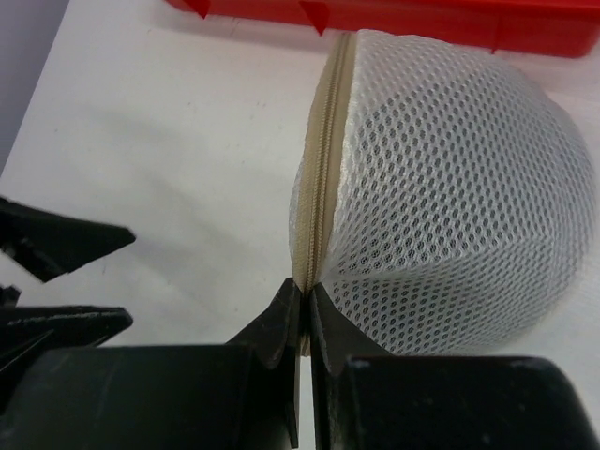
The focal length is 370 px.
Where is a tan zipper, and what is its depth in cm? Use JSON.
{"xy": [323, 159], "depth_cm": 12.3}
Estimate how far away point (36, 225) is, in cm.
24.7
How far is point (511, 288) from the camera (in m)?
0.155
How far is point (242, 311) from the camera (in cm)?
33.6
